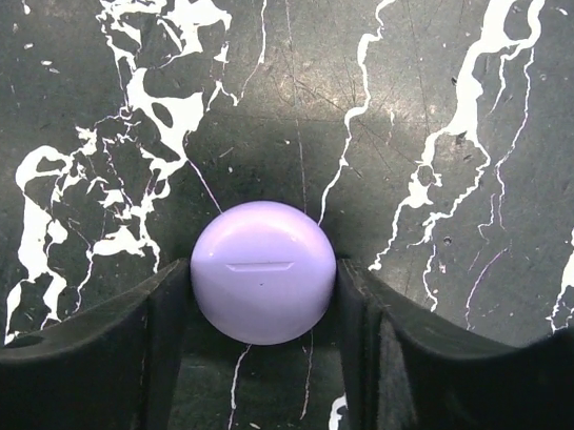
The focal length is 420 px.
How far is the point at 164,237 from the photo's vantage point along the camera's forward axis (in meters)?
0.152

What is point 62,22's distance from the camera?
0.139m

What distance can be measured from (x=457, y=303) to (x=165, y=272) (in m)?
0.106

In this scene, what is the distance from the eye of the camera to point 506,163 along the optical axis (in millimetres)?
145

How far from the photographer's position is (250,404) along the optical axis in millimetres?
163

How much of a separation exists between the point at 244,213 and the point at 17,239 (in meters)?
0.090

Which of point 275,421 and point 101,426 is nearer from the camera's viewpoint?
point 101,426

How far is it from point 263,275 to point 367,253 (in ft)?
0.137

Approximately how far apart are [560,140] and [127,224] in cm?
15.6

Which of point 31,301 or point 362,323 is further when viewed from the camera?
point 31,301

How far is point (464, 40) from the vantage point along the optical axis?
13.8cm

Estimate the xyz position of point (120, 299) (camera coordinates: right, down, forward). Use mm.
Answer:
(-41, 21, 102)

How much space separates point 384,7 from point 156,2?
0.076m

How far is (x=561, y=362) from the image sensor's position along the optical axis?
37 mm

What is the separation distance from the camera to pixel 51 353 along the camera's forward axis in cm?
6.3

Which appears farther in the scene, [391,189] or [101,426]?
[391,189]

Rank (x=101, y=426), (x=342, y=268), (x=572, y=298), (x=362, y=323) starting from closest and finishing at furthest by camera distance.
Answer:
(x=101, y=426), (x=362, y=323), (x=342, y=268), (x=572, y=298)

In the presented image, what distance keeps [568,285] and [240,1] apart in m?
0.155

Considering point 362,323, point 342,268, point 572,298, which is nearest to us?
point 362,323

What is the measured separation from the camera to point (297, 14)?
137 millimetres

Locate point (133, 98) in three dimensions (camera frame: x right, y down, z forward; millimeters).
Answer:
(-53, -40, 143)

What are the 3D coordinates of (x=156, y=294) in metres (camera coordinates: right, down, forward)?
(-0.033, 0.020, 0.105)

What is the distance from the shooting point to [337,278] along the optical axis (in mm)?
138
